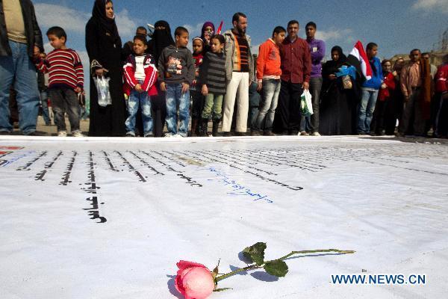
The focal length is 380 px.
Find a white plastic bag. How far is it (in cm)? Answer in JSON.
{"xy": [103, 90], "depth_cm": 489.2}
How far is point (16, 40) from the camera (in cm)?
428.3
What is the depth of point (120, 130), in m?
5.136
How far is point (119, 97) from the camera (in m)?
5.100
